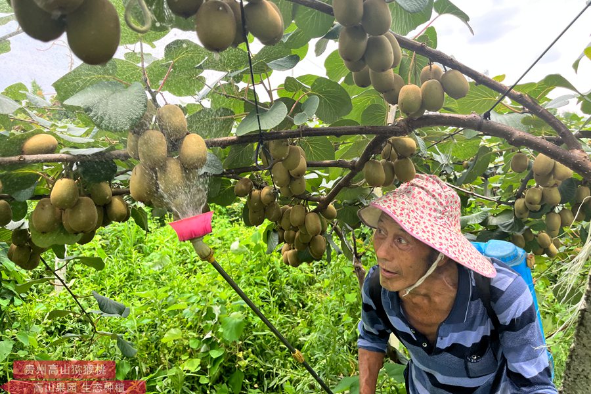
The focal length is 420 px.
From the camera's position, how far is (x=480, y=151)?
1774 mm

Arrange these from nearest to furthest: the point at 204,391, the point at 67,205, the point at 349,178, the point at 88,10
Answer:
the point at 88,10, the point at 67,205, the point at 349,178, the point at 204,391

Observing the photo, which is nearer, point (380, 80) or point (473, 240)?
point (380, 80)

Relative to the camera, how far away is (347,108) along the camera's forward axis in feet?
4.18

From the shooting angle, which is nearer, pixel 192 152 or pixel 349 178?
pixel 192 152

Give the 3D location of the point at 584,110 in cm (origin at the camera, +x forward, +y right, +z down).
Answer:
(151, 104, -31)

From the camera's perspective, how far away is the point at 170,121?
2.74 ft

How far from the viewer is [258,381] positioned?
2.70 metres

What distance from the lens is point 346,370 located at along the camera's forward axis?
8.50ft

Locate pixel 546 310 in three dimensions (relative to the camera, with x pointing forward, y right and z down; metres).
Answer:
(2.59, 1.55, 0.70)

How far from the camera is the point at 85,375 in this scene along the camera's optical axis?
2172 millimetres

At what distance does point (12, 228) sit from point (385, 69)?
128 centimetres

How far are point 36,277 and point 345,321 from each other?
8.34ft

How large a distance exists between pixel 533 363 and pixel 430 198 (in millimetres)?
499

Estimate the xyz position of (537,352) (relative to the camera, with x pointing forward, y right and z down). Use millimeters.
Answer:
(1091, 629, 405)

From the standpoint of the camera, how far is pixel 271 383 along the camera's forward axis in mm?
2529

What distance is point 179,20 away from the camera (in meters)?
0.68

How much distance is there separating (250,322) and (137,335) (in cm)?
74

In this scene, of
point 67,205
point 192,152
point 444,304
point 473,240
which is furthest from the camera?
point 473,240

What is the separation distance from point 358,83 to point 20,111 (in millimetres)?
891

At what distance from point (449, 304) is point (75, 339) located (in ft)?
8.77

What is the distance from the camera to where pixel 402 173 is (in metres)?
1.33

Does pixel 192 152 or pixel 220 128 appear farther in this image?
pixel 220 128
